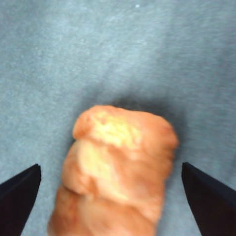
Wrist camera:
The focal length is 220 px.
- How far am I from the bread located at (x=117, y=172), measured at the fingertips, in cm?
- 2 cm away.
